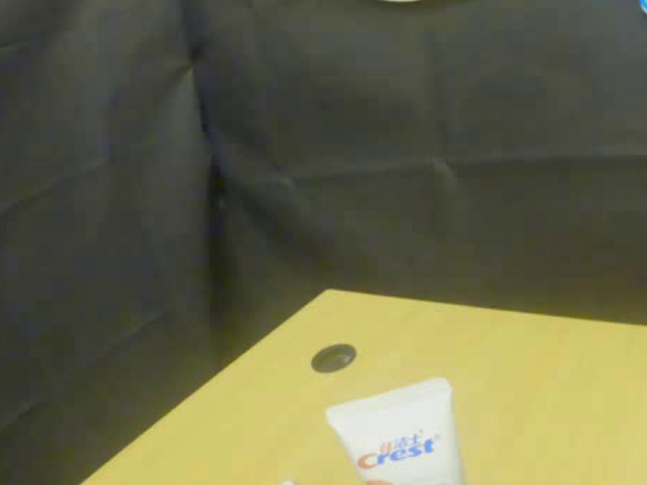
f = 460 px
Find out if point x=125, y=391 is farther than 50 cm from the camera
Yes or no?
yes
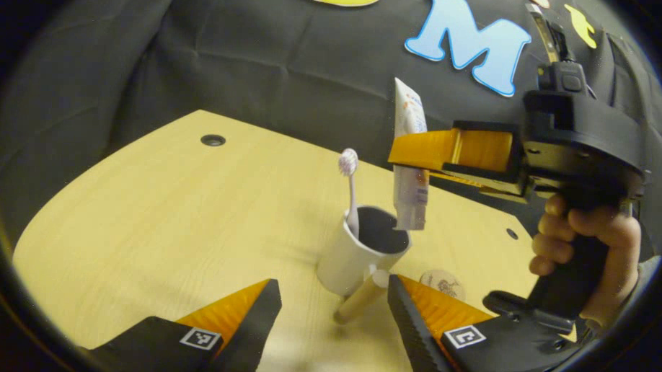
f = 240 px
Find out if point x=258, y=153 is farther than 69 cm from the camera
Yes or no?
no
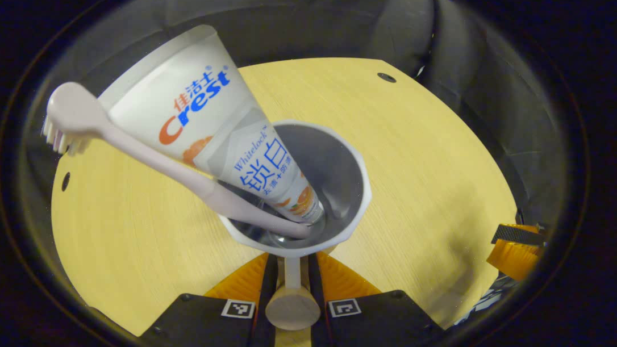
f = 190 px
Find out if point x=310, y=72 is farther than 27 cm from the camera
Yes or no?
yes
